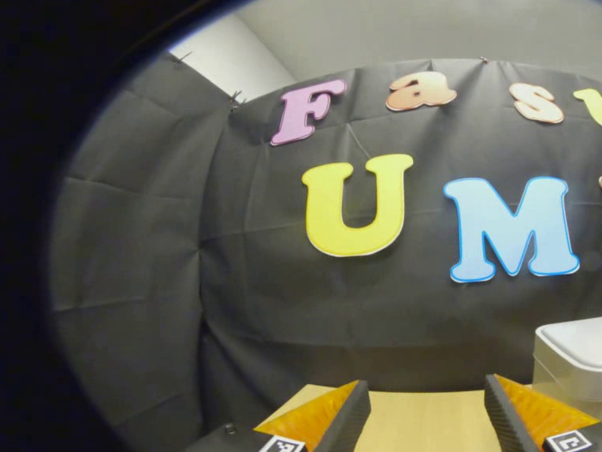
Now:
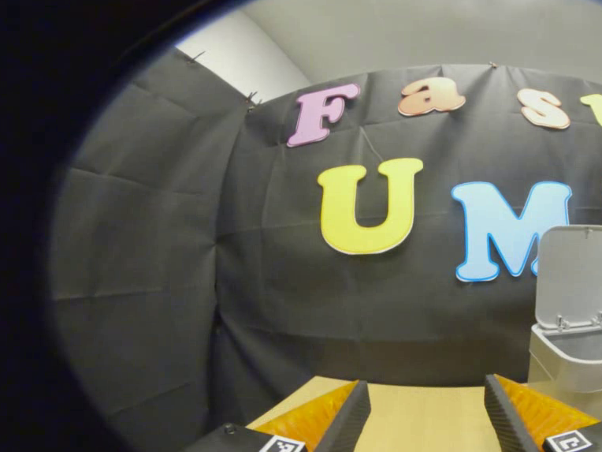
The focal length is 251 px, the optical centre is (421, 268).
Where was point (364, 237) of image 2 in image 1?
[352, 238]
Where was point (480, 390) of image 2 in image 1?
[480, 393]
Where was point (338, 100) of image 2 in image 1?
[324, 96]
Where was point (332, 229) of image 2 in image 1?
[319, 230]
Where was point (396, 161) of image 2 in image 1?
[385, 157]
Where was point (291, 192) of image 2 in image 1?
[276, 193]
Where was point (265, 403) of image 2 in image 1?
[259, 412]
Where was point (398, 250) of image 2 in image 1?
[389, 251]
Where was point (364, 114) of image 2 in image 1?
[350, 110]
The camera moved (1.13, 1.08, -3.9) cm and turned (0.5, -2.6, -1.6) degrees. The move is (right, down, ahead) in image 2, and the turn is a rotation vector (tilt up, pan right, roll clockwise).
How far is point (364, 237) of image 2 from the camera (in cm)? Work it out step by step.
In image 1: (352, 238)
Lens distortion: small
With the camera's turn undone = (352, 238) rotated by (-0.5, 2.6, 1.6) degrees = (365, 239)
Disparity in y = 239 - 237 = 2 px, too small to triangulate
Estimated depth: about 78.1 cm
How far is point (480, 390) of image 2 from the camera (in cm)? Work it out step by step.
In image 1: (480, 393)
Lens distortion: too large to triangulate
Estimated depth: about 67.9 cm
